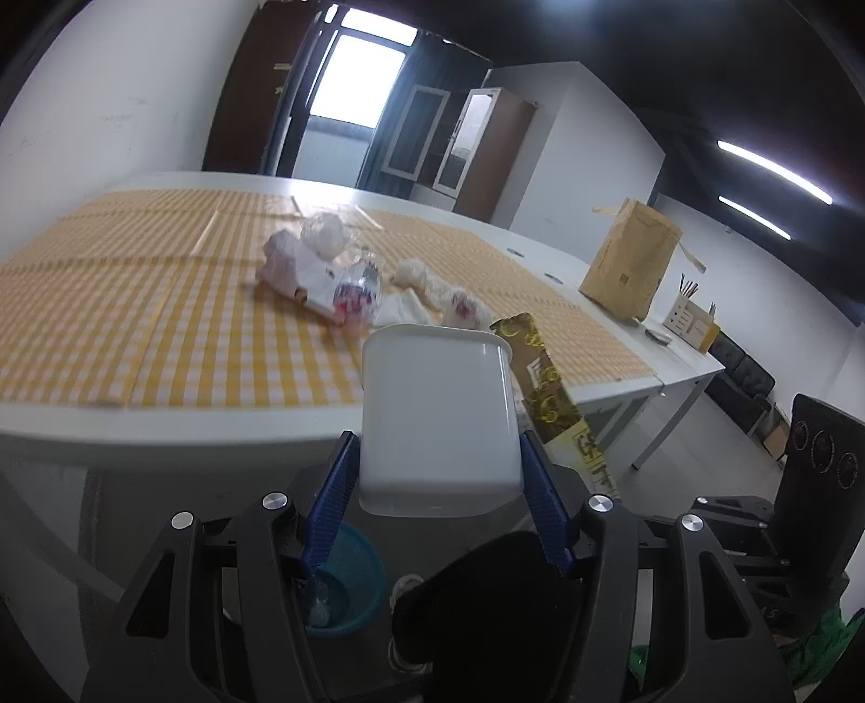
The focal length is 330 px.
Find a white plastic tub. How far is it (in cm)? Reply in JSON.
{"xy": [436, 419], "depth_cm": 10.8}
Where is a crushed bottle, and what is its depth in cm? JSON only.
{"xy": [360, 290], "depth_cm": 33.2}
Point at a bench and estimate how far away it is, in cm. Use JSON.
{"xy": [162, 417], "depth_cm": 15.7}
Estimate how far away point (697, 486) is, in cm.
158.7
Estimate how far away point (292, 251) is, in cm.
31.5
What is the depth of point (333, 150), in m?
3.020
